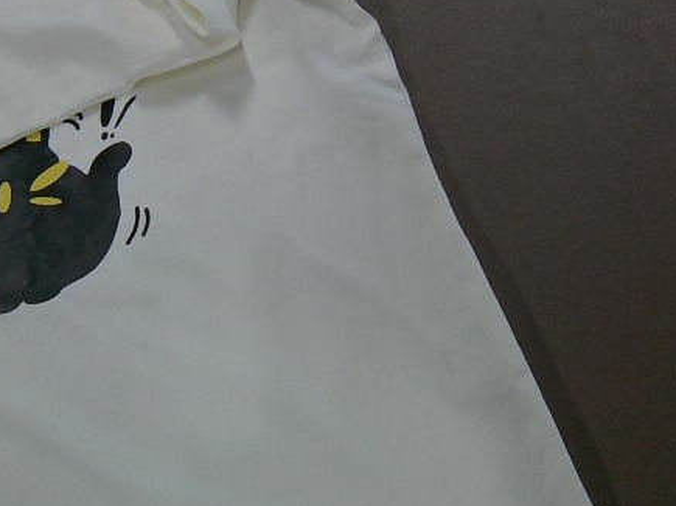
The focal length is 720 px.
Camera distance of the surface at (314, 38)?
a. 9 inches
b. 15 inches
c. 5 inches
b
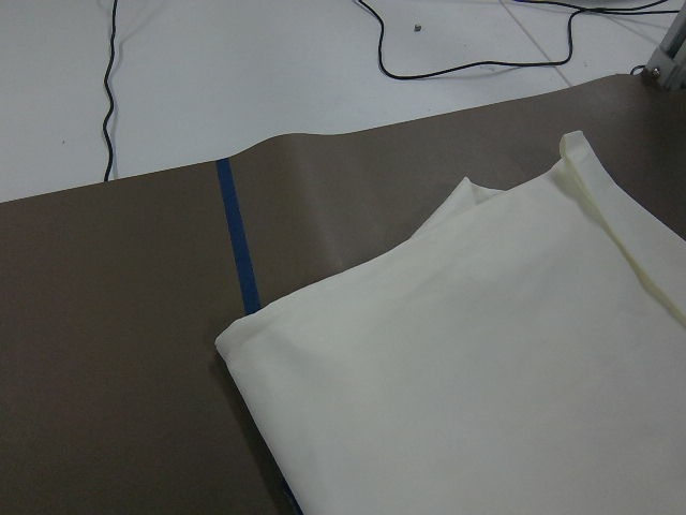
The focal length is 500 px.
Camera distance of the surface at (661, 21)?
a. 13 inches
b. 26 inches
b
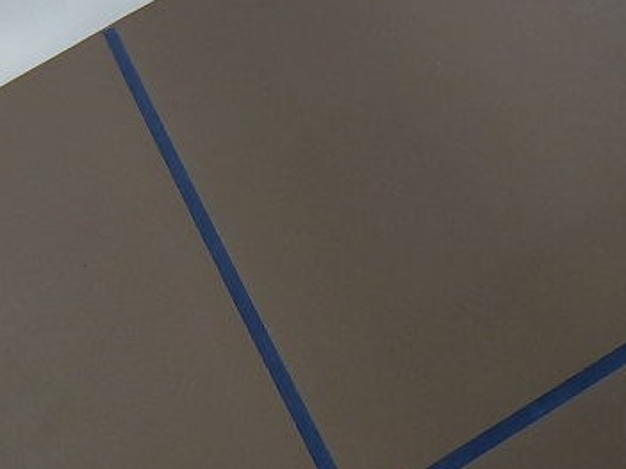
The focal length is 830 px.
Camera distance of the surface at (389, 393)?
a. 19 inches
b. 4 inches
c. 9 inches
a
